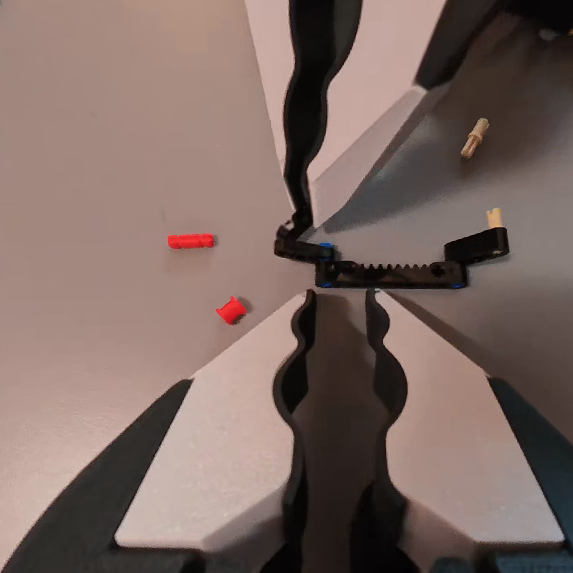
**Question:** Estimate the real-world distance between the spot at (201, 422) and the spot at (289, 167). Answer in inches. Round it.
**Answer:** 3 inches

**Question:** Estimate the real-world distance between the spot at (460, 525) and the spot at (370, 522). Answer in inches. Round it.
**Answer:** 3 inches

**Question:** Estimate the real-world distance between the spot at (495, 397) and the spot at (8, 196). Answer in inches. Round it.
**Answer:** 7 inches

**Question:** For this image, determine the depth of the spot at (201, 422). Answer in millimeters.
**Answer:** 83 millimeters

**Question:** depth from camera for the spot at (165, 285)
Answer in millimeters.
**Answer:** 161 millimeters

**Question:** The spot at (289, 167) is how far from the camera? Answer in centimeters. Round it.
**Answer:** 14 centimeters

